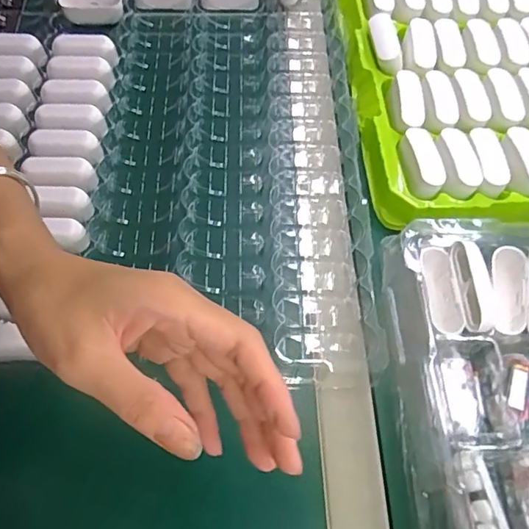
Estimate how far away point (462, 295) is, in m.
0.344
